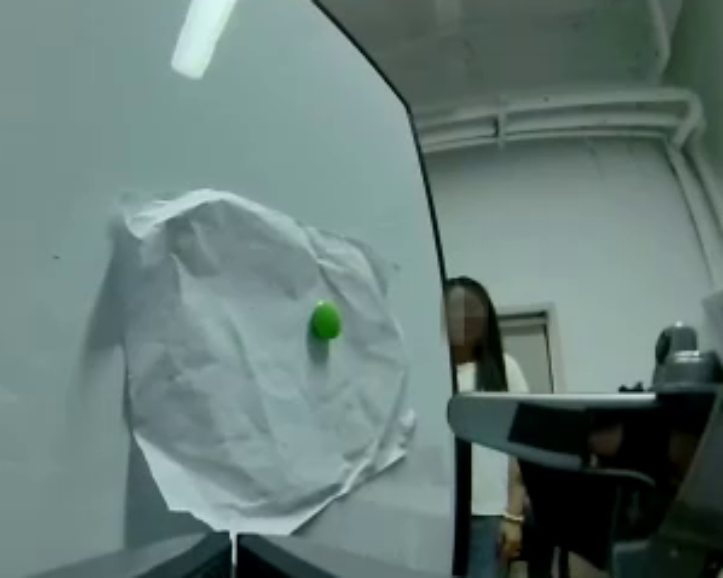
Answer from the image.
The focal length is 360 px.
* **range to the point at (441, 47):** 2538 mm
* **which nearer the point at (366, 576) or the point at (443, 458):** the point at (366, 576)
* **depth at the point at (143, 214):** 159 mm
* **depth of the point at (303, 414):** 232 mm
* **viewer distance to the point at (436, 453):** 442 mm
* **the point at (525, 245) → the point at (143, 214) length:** 2548 mm
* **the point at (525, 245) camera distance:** 2421 mm
